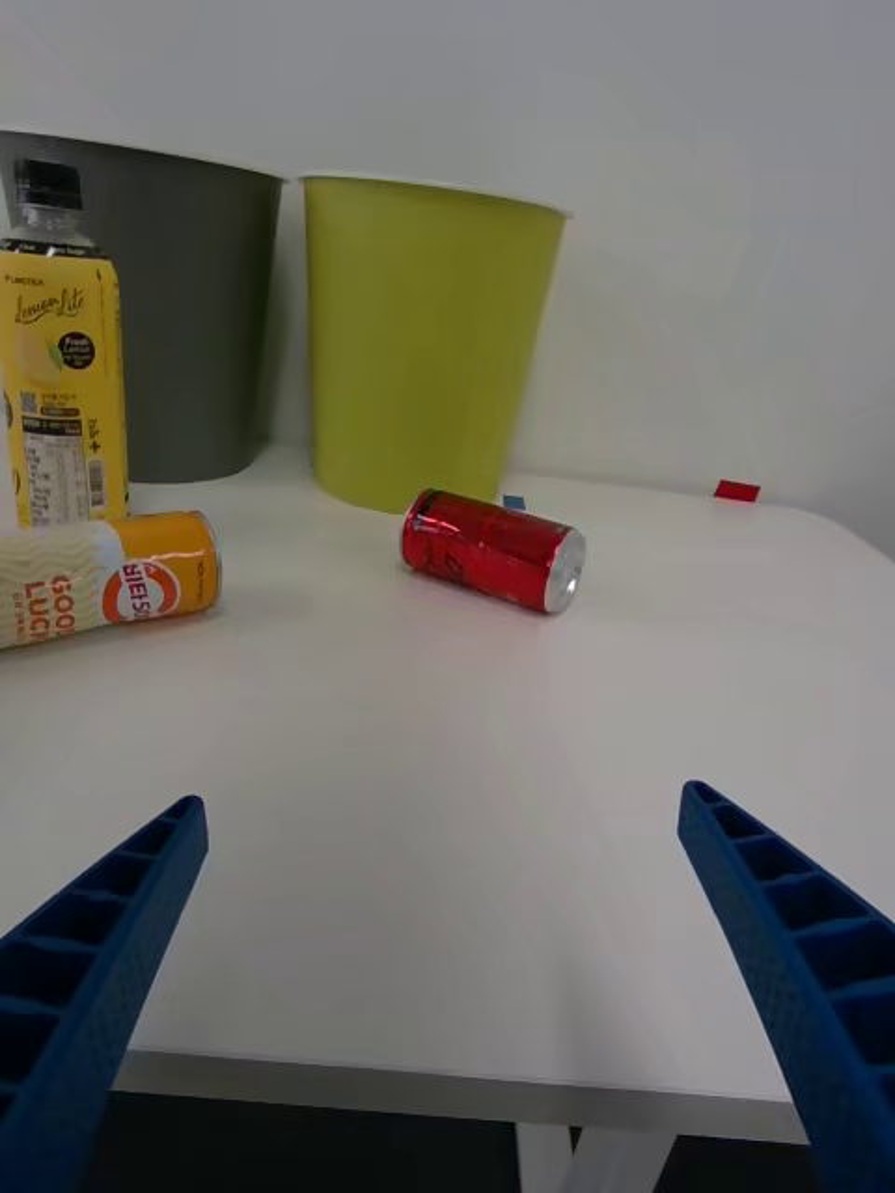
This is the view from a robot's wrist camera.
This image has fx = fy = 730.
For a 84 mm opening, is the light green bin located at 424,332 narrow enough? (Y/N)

N

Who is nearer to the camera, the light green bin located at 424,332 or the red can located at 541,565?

The red can

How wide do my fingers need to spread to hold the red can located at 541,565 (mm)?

51 mm

